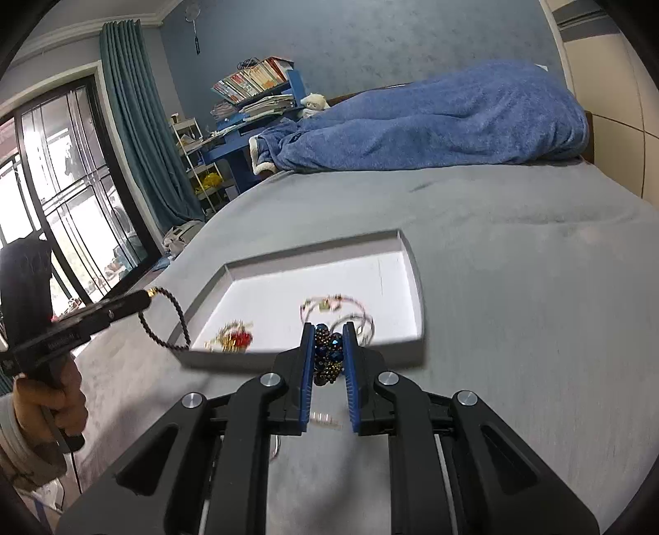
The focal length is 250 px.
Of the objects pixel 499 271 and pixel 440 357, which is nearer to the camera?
pixel 440 357

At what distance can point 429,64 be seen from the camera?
1115 mm

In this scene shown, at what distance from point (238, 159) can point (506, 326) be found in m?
2.14

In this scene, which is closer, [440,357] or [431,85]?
[440,357]

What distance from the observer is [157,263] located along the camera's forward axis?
1.83m

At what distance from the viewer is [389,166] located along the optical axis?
84.3cm

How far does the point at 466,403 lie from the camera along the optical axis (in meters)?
0.06

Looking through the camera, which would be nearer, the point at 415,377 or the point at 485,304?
the point at 415,377

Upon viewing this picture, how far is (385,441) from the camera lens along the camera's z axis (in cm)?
15.4

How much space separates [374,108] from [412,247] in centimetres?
91.8

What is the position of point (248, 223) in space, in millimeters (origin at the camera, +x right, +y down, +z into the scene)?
(-224, -134, 695)

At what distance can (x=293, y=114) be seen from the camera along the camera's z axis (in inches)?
55.14

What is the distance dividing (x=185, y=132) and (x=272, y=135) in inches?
55.45

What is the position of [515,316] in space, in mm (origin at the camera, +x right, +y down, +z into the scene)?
(192, 47, 201)

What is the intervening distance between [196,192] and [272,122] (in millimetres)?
1165

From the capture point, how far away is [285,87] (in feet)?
4.54

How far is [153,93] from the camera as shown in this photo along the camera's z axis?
4.564ft
